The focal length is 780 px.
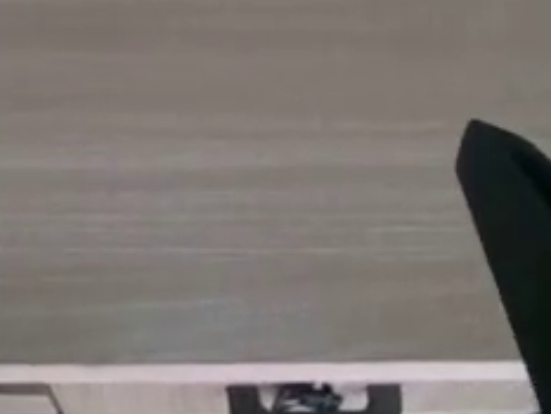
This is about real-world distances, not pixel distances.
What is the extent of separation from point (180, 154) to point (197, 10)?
11.9 cm

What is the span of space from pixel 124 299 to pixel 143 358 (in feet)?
0.112

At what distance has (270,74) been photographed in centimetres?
50.2

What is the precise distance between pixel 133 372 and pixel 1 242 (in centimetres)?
10.4

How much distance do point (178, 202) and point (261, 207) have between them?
0.048m

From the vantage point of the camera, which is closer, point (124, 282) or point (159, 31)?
point (124, 282)

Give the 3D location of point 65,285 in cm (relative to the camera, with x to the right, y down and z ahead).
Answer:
(-11.5, 4.3, 41.2)

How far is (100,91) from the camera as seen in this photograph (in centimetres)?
48.0

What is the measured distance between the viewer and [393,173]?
1.555 ft

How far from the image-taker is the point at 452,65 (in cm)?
52.1

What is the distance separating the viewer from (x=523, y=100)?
1.682 feet

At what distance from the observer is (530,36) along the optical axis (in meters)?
0.542

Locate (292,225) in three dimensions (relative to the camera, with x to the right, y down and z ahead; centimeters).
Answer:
(0.8, 1.1, 44.8)

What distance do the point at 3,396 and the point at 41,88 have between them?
0.201 meters

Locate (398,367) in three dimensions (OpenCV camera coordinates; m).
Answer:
(0.063, 0.085, 0.425)

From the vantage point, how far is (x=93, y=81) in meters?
0.482

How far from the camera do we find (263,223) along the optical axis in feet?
1.465

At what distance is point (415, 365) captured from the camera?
1.392 feet

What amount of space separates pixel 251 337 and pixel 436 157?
16.2 cm

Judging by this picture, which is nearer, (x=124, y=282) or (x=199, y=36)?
(x=124, y=282)
